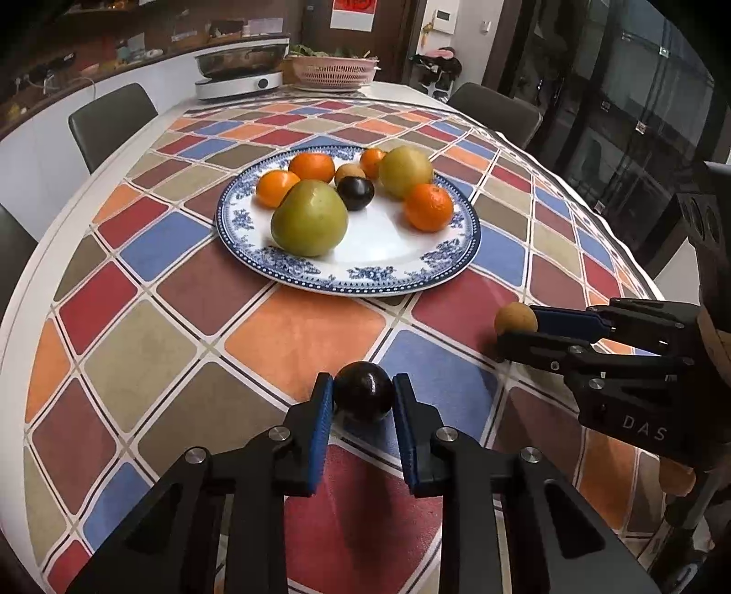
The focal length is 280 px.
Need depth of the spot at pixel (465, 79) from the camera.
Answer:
141.1 centimeters
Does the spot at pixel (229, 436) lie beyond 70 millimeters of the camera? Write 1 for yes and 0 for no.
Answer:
1
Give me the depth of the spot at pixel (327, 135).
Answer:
33.5 centimeters
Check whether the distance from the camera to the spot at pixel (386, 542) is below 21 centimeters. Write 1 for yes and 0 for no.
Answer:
1
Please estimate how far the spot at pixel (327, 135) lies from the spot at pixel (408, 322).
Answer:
31.3 centimeters
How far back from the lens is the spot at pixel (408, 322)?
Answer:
16.3 centimeters
